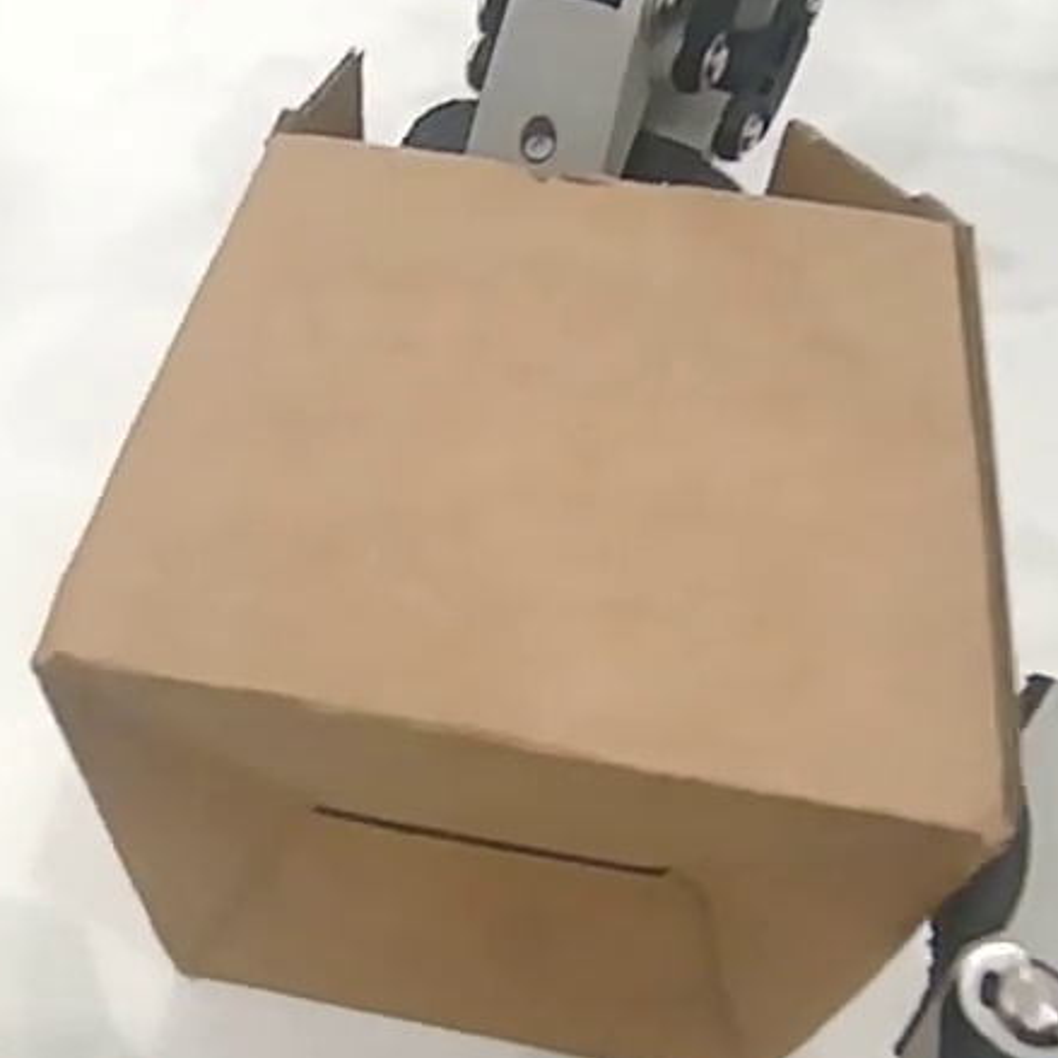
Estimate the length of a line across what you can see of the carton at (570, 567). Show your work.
Real size ~ 8.1 cm
Edge pixels: (115, 471), (1013, 662)
Size in the image = sqrt((1013 - 115)**2 + (662 - 471)**2) = 918 px
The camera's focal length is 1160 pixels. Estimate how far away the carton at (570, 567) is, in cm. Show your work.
Distance = focal length * real size / size in the image = 1160 * 8.1 / 918 = 10.2 cm
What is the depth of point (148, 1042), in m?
0.157
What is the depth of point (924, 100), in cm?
29.1
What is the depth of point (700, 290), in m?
0.124
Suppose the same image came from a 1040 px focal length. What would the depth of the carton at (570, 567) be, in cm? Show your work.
Distance = focal length * real size / size in the image = 1040 * 8.1 / 918 = 9.2 cm
